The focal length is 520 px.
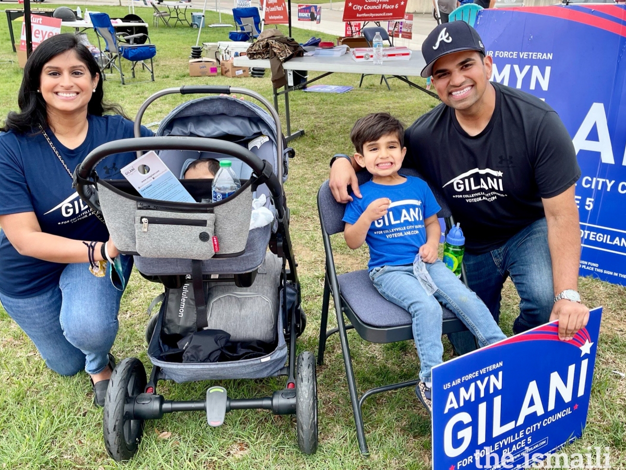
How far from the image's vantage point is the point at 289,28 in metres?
8.06

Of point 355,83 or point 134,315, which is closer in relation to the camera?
point 134,315

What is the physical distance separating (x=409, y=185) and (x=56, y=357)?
1822 millimetres

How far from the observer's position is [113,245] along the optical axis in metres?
1.83

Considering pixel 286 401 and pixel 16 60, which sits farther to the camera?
pixel 16 60

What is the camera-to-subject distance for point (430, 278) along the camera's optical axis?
2063 mm

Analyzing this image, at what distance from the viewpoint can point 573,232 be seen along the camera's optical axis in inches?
80.3

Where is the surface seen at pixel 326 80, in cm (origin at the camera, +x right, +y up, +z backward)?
(25, 296, -1000)

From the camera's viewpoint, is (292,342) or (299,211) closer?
(292,342)

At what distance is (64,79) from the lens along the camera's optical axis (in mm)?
2080

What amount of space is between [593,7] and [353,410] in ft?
8.49

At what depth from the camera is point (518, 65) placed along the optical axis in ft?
11.0

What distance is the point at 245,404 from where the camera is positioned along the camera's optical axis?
6.41ft

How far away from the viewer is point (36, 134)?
212 cm

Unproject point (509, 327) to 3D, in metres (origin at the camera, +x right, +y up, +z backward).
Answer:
(1.09, -0.51, -2.91)

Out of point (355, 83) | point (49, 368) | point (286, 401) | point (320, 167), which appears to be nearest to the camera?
point (286, 401)

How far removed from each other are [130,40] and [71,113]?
33.4 feet

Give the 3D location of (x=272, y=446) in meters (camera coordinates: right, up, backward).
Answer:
(-0.17, -0.87, -2.13)

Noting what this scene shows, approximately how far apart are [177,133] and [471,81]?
1283 millimetres

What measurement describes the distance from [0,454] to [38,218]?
3.13 feet

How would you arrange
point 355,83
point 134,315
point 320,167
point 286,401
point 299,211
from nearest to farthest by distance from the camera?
point 286,401, point 134,315, point 299,211, point 320,167, point 355,83

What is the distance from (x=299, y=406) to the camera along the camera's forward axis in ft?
6.44

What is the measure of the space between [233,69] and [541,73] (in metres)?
7.69
